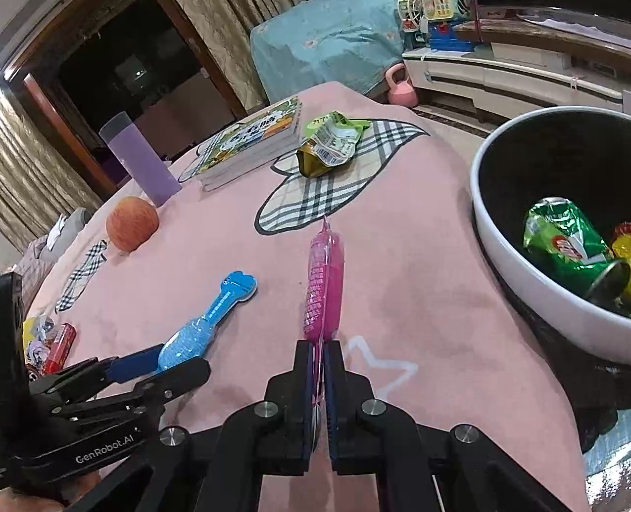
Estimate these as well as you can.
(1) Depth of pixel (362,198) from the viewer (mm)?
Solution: 237
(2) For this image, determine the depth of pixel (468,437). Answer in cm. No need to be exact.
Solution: 6
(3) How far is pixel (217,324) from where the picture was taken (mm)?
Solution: 207
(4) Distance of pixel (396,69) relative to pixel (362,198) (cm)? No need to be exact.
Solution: 154
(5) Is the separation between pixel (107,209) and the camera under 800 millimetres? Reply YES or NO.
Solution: NO
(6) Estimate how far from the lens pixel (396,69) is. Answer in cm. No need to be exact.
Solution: 137
